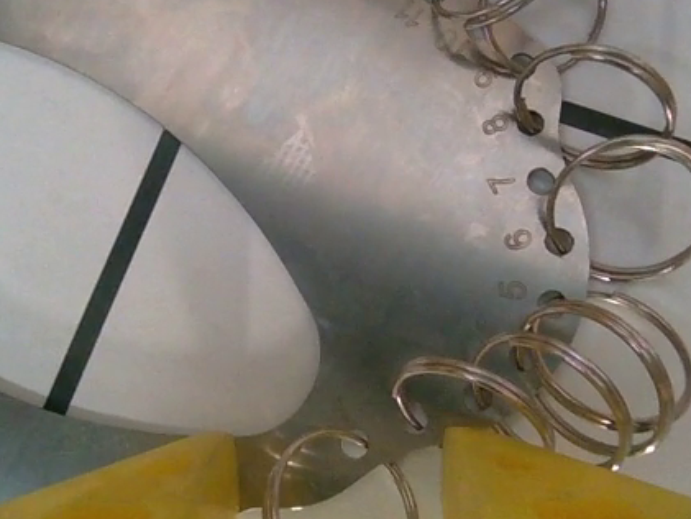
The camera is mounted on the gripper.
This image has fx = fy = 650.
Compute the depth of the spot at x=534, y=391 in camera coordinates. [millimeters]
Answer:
99 millimeters
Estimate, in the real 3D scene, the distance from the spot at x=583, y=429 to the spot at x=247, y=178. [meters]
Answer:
0.065 meters
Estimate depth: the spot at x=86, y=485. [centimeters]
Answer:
7.4 centimeters
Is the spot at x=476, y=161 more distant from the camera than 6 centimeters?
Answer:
yes
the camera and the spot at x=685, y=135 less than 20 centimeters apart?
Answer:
yes
